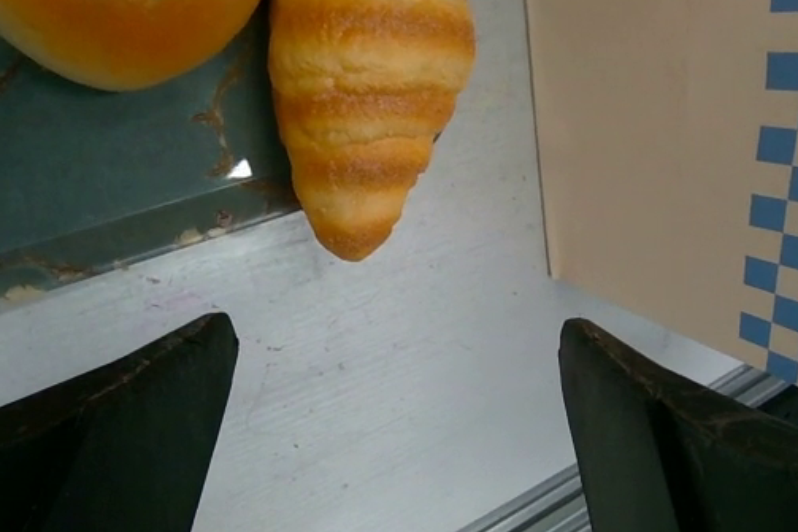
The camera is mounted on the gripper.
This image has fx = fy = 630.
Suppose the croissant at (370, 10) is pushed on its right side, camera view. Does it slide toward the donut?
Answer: yes
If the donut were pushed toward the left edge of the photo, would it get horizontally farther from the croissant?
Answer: yes
